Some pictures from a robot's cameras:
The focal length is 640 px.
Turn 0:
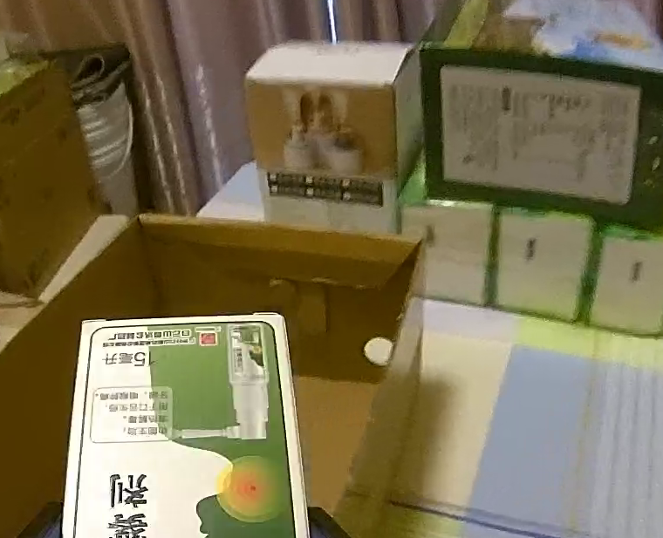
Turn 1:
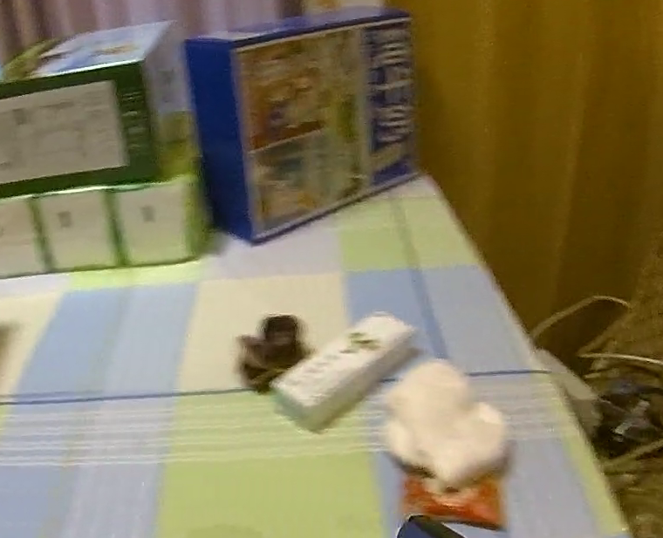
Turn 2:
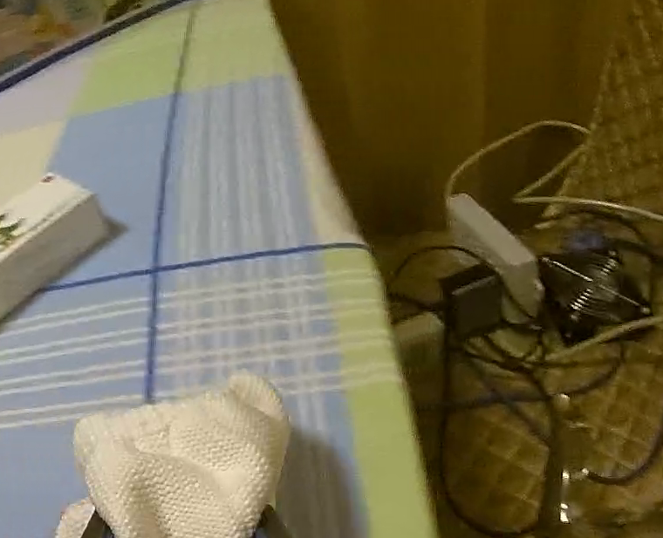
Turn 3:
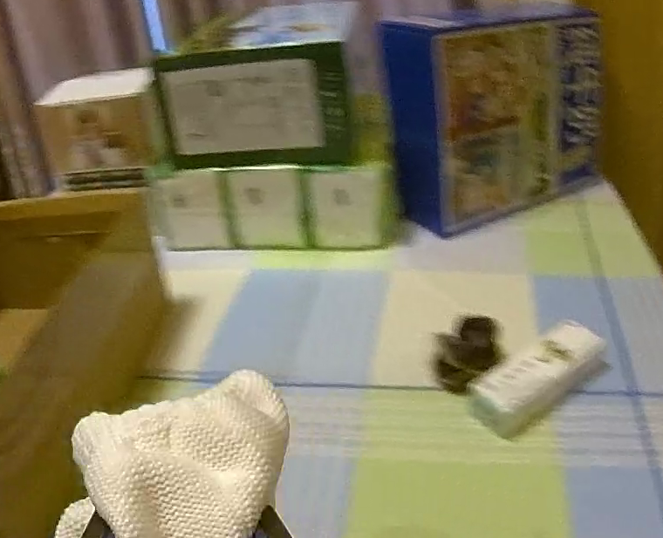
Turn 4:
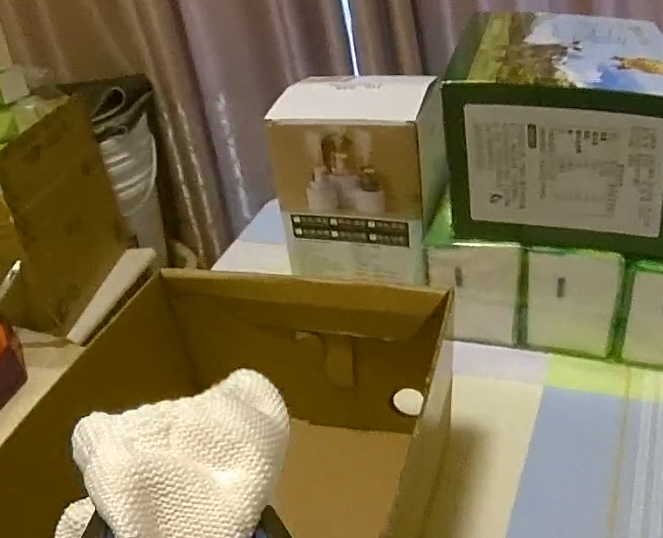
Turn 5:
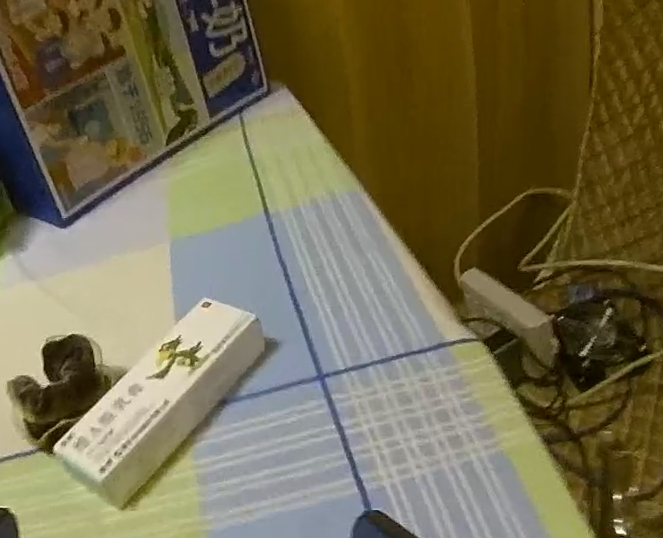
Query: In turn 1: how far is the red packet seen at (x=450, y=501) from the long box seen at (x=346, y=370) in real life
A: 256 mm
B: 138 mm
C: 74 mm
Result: B
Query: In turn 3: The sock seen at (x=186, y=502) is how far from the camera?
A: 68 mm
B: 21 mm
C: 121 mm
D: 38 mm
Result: C
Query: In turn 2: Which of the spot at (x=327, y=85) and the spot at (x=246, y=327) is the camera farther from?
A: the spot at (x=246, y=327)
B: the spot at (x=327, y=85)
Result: B
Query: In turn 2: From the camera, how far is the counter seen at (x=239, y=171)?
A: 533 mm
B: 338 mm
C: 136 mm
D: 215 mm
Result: B
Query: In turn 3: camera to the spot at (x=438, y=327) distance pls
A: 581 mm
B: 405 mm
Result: A
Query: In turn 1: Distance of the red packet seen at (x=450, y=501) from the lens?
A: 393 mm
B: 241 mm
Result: A
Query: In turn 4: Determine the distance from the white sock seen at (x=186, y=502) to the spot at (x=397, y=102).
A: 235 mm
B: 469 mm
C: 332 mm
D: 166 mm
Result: B
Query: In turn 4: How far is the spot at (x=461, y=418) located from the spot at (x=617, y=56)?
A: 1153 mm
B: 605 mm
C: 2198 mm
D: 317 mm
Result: D
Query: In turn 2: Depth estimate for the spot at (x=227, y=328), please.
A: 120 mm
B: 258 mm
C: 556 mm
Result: B
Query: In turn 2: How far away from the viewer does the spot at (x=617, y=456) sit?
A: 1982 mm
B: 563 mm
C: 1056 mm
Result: B
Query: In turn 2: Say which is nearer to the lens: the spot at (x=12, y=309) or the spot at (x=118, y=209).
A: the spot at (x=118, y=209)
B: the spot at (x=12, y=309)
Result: B
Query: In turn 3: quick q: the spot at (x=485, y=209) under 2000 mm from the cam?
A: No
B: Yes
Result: B
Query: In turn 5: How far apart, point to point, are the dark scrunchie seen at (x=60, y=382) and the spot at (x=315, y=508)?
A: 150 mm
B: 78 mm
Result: A
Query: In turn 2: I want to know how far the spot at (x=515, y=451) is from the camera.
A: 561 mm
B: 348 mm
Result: A
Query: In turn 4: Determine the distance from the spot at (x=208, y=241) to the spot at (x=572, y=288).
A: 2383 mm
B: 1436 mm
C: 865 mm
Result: B
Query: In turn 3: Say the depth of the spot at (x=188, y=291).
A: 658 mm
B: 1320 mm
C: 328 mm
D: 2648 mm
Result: A
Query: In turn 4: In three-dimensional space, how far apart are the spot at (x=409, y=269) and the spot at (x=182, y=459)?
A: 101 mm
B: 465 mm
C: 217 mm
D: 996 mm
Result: B
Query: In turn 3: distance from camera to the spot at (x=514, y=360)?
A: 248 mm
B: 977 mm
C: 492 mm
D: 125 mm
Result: C
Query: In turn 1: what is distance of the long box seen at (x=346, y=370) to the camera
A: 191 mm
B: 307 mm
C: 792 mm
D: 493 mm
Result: D
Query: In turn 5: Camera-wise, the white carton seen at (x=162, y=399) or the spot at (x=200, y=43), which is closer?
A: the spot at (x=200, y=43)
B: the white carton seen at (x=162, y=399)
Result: B
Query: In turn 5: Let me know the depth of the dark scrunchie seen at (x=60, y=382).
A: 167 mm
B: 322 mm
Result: B
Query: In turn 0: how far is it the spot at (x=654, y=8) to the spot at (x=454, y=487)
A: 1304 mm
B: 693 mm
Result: A
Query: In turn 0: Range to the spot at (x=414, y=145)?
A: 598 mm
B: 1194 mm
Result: A
